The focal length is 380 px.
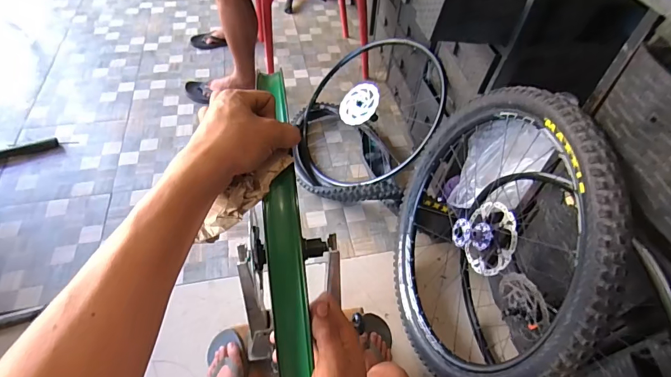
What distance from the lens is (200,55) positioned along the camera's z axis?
1.932m

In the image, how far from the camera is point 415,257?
3.970 feet

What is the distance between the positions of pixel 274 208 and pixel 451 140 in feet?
2.611

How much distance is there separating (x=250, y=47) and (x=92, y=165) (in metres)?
0.744

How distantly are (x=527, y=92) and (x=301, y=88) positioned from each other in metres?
1.202

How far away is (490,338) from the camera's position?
1.116 metres

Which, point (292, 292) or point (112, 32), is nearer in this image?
point (292, 292)

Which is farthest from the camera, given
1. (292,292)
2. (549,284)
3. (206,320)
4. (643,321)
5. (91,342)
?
(206,320)

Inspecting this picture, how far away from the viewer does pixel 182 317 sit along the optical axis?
43.91 inches

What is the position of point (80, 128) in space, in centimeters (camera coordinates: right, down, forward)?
(-104.6, -24.5, 158.5)

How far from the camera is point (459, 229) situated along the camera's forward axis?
2.951 feet

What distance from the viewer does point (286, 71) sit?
1.874 meters

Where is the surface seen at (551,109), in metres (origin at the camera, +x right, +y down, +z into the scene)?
(0.411, -0.151, 0.723)

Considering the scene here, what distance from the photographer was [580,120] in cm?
67.1

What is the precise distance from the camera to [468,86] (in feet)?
3.743

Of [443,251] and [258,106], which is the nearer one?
[258,106]

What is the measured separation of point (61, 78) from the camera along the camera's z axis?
69.96 inches

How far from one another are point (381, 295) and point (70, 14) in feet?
7.550

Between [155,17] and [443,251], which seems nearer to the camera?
[443,251]

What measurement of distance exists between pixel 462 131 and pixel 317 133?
72.6 centimetres

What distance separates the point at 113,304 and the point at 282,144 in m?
0.186

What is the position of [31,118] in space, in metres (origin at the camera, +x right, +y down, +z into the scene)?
(-1.271, -0.294, 1.615)

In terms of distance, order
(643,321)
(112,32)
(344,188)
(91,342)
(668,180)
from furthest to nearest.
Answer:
1. (112,32)
2. (344,188)
3. (643,321)
4. (668,180)
5. (91,342)
